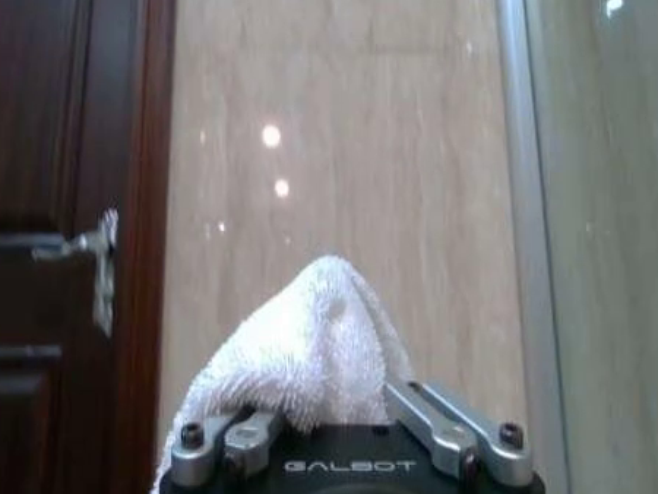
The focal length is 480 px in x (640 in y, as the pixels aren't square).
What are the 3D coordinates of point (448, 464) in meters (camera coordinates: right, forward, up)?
(0.032, 0.130, -0.043)

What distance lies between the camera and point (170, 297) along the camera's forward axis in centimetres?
65.8

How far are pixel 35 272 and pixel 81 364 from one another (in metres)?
0.139

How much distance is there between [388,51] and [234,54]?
23.8 cm

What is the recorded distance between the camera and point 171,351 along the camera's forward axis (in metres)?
0.647

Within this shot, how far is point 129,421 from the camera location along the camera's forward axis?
2.023ft

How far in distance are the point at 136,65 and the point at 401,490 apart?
2.288 ft

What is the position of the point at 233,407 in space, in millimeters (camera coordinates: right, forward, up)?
(-29, 146, -36)

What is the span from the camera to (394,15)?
73.7 centimetres

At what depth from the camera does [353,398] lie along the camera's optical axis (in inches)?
6.36

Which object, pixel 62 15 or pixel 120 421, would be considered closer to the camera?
pixel 120 421

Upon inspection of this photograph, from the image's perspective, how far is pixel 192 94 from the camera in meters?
0.699

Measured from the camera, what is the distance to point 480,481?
0.129 m

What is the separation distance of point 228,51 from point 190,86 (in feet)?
0.234

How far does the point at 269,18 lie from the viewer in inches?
28.51

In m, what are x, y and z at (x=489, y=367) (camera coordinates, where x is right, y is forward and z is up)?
(0.221, 0.668, -0.124)

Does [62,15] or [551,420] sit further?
[62,15]

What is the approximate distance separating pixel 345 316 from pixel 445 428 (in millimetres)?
52

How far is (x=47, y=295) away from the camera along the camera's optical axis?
0.745 m

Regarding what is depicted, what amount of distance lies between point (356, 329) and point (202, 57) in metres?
0.620
